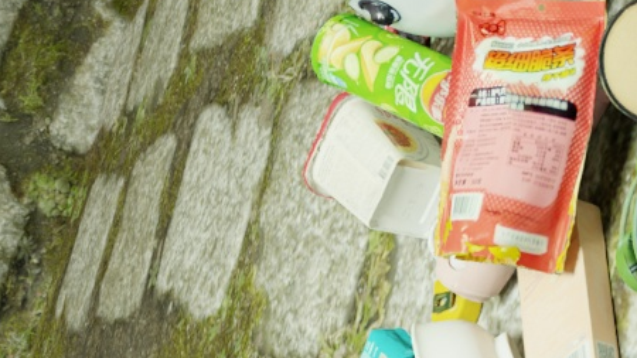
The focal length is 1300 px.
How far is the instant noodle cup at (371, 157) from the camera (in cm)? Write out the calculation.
Edge pixels: (312, 141), (437, 204)
True span parallel to the image plane ≈ 13.3 cm
Span in the image = sqrt((437 - 312)^2 + (204 - 141)^2) = 140 px
Distance from the camera = focal length * true span / span in the image = 1300 * 13.3 / 140 = 123.5 cm
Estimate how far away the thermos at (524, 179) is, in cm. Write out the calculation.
Edge pixels: (487, 86), (486, 301)
True span parallel to the image plane ≈ 17.4 cm
Span in the image = sqrt((487 - 486)^2 + (301 - 86)^2) = 215 px
Distance from the camera = focal length * true span / span in the image = 1300 * 17.4 / 215 = 105.2 cm
